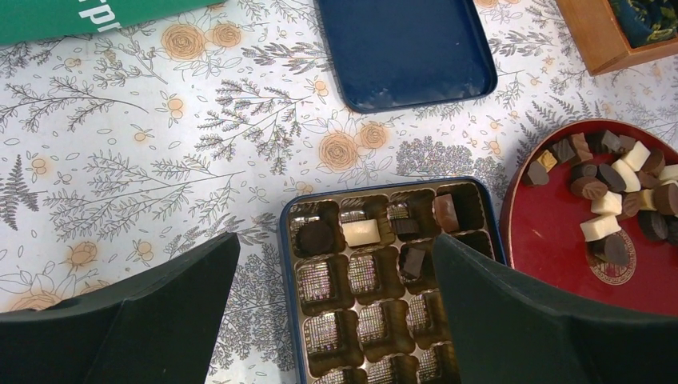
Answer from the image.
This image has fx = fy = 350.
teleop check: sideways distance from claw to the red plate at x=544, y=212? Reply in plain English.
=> Probably 22.6 cm to the right.
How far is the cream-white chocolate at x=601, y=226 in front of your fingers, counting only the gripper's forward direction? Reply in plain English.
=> Roughly 13.1 cm ahead of the tips.
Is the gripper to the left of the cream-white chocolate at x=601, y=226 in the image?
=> Yes.
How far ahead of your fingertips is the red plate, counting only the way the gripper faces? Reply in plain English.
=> Approximately 14.5 cm.
